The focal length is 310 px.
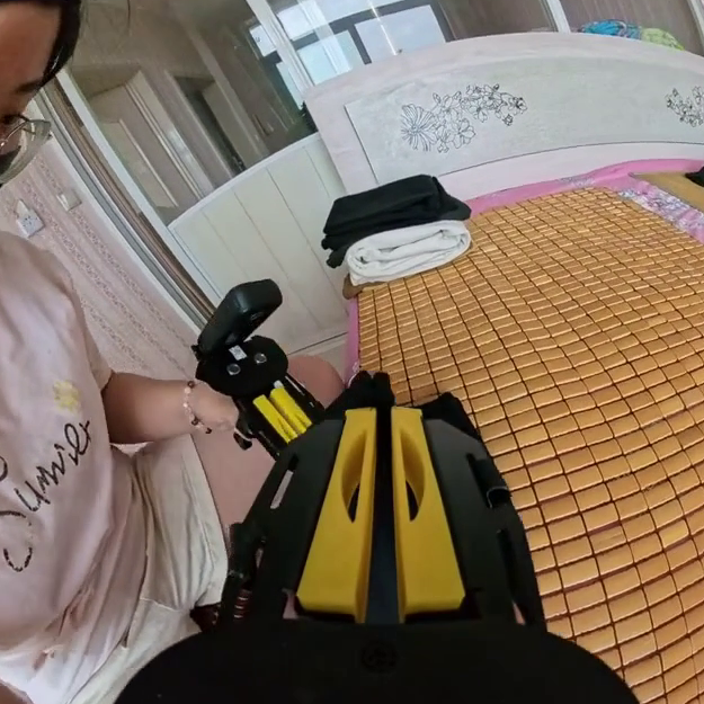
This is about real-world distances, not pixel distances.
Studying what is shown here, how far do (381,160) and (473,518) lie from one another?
1121 mm

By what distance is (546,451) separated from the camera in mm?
321

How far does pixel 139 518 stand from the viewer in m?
0.322

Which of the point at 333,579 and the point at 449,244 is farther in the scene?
the point at 449,244

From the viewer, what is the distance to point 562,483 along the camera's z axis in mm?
284

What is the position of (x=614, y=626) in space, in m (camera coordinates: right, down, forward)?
(0.249, 0.249, 0.153)

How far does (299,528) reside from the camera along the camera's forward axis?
6.7 centimetres

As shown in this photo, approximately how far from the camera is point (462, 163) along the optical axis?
36.32 inches

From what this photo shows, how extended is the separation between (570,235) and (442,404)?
56.0 cm

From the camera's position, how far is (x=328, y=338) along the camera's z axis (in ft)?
5.437

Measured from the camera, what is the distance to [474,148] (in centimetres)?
88.1

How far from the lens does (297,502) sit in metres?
0.075

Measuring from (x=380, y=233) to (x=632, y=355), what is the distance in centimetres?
52.3

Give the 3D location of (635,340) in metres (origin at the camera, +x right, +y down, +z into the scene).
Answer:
(0.425, -0.037, 0.360)

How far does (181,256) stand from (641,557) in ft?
5.723

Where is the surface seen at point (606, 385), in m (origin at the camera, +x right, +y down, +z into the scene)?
(0.346, 0.032, 0.342)

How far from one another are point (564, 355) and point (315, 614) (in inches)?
19.13

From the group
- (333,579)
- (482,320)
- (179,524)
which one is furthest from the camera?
(482,320)

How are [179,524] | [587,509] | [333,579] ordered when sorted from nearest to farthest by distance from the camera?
[333,579]
[587,509]
[179,524]

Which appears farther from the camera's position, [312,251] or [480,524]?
[312,251]

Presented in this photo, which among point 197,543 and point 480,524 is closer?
point 480,524

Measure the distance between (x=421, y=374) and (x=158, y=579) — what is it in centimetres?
49.3

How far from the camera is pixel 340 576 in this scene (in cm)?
5.6
